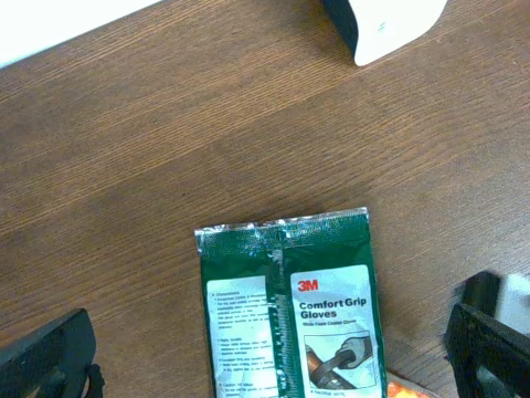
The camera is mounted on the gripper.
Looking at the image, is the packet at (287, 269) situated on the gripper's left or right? right
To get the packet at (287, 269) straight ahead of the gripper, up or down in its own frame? down
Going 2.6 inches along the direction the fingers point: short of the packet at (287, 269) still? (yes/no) yes
